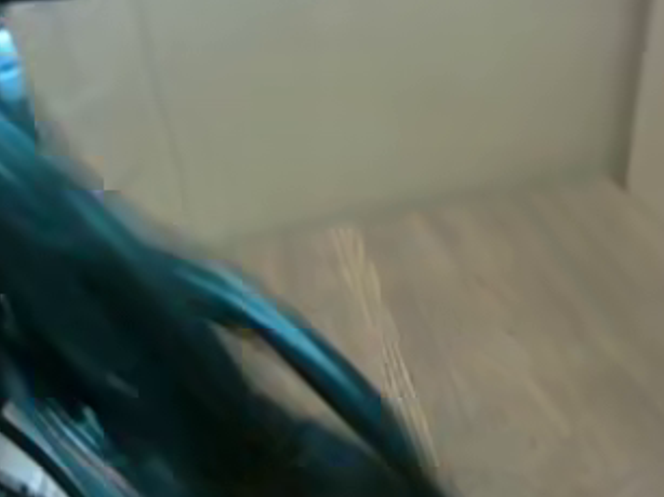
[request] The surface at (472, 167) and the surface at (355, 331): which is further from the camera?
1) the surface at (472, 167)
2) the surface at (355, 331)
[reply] 1
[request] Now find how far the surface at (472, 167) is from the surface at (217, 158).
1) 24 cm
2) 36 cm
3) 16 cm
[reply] 2
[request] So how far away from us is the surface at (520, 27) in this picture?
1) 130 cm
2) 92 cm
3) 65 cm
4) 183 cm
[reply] 2
